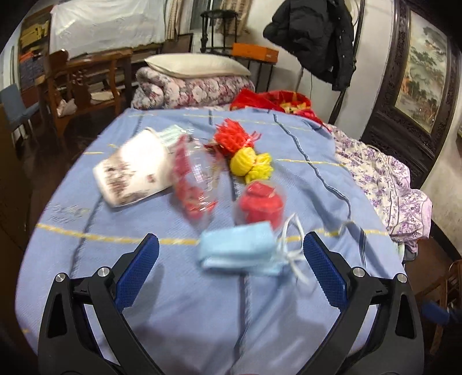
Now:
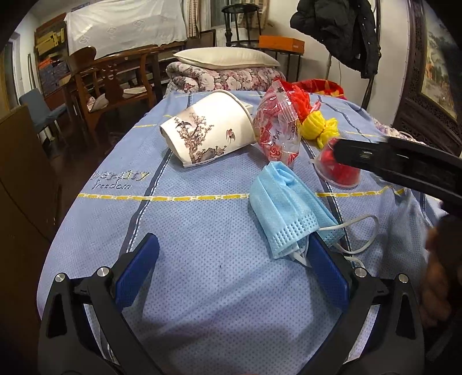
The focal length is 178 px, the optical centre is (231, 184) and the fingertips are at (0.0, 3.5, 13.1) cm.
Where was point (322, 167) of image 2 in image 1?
[239, 212]
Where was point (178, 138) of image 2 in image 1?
[105, 184]
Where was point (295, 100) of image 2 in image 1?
[225, 137]
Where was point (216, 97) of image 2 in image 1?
[143, 138]
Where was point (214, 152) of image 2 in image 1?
[138, 196]
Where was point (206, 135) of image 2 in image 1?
[129, 181]
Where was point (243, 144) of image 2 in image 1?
[165, 186]
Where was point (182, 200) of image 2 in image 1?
[109, 241]
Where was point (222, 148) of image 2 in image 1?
[145, 192]
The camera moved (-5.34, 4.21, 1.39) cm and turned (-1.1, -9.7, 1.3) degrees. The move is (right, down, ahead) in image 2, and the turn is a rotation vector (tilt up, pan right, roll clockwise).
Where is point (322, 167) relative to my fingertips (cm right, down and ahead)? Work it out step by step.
Same point in image 1: (239, 212)
Lens distortion: too large to triangulate
Estimated depth ≈ 16.3 cm
Right of the camera ≈ 9.2 cm
Down from the camera ≈ -1.7 cm
From the fingertips = (right, down, depth) − fingertips = (9.2, -1.7, 16.3) − (0.0, 3.5, 13.1) = (9.2, -5.2, 3.2) cm
If I closed now, would that point be between the fingertips? no
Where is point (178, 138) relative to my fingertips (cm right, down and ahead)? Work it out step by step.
Same point in image 1: (105, 184)
Lens distortion: large, but it mostly cancels out here
Corrected for the turn = (105, 184) rotated by (1.1, 9.7, -1.3) degrees = (146, 183)
Parallax in y = 183 − 138 = 45 px
Pixels from centre = 183 − 184 = -1 px
Depth = (focal length × move down − pixels from centre × move ahead) / parallax = (178 × 4.21 − (-1) × 1.39) / 45 = (749.38 − (-1.39)) / 45 = 750.77 / 45 = 16.7 cm
Right of the camera ≈ -5.2 cm
Down from the camera ≈ -4.5 cm
From the fingertips = (right, down, depth) − fingertips = (-5.2, -4.5, 16.7) − (0.0, 3.5, 13.1) = (-5.2, -8.0, 3.6) cm
If I closed now, would that point be between the fingertips? no
